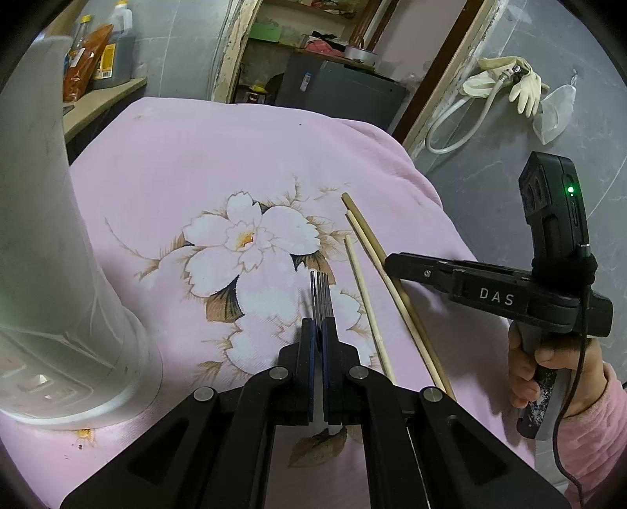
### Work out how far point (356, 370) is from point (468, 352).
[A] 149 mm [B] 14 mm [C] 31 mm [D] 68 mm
A

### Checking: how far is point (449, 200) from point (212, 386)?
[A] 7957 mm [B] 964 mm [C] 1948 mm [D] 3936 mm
B

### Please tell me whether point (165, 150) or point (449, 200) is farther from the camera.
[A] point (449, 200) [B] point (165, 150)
A

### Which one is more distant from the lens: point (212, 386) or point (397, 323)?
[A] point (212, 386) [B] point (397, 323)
B

